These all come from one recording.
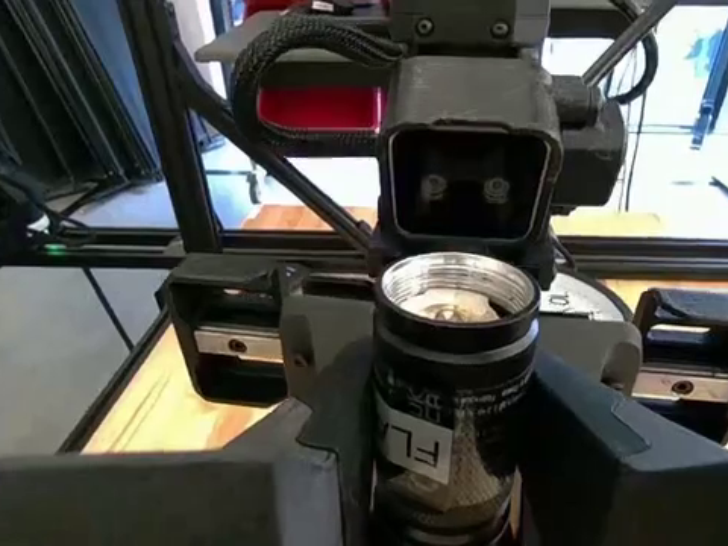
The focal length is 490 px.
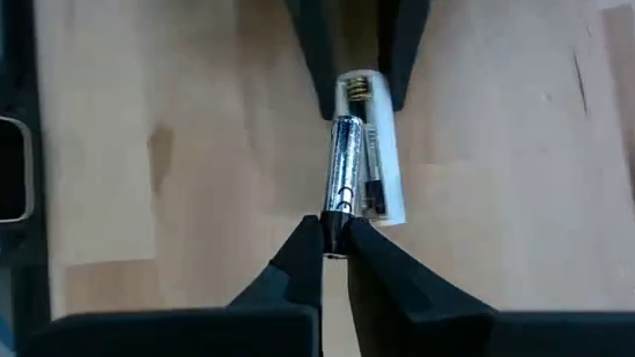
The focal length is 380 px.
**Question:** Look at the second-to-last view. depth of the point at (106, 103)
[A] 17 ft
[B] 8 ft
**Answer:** B

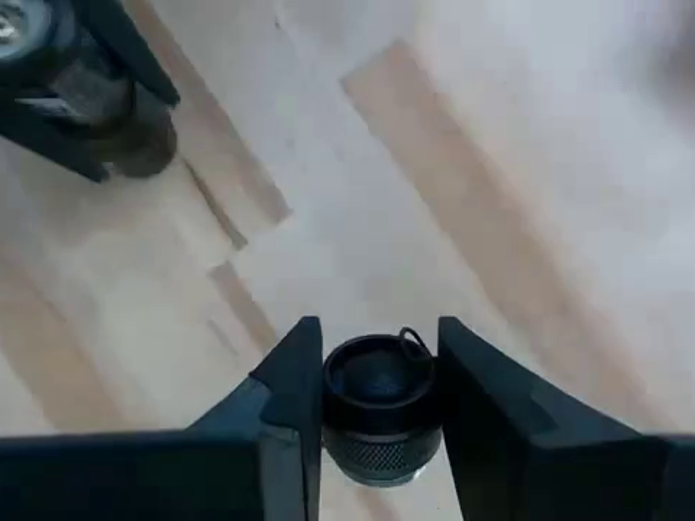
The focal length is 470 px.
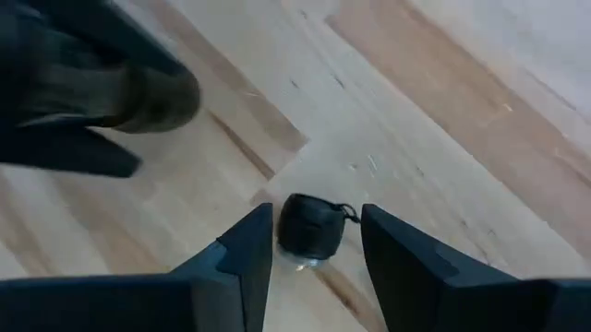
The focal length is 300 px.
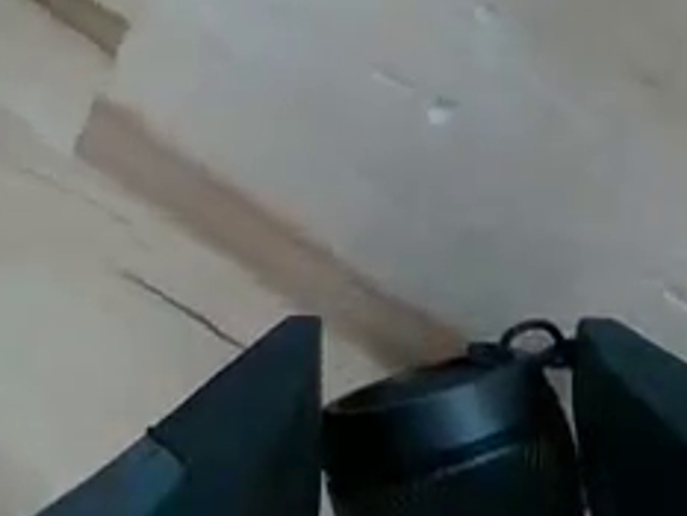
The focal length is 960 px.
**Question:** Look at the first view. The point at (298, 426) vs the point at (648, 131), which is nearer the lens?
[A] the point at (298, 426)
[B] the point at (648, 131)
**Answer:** A

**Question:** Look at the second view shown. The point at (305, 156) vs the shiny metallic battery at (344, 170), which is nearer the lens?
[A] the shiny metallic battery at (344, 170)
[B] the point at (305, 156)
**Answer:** A

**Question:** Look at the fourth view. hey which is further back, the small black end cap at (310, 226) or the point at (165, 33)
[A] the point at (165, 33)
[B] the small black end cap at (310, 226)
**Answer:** A

